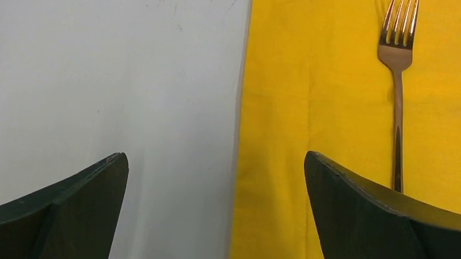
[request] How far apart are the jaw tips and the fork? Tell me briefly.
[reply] From the fingertips, the distance to the fork comes to 168 millimeters.
